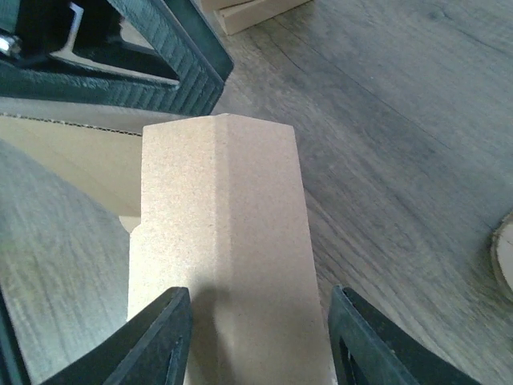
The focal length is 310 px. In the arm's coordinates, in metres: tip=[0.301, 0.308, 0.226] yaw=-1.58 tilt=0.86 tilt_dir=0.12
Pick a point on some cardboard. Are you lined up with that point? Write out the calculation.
Cardboard: at (223, 233)
Spot straight below the gripper: (262, 306)
Offset right in the picture ≈ -0.012 m
Offset up in the picture ≈ 0.023 m
Picture right, in the arm's axes = (cos(yaw), sin(yaw)) = (cos(-1.58), sin(-1.58)) = (-0.009, -1.000)
Picture up, in the arm's axes = (-sin(yaw), cos(yaw)) = (1.000, -0.009)
Move = offset right × picture right + offset up × picture up = -0.012 × (-0.009, -1.000) + 0.023 × (1.000, -0.009) = (0.023, 0.012) m
Target = tip + move = (0.301, 0.308) + (0.023, 0.012) = (0.324, 0.320) m
Length of the move = √(0.023² + 0.012²) = 0.026 m
Lined up (within 0.02 m)? 0.026 ≥ 0.02, so no
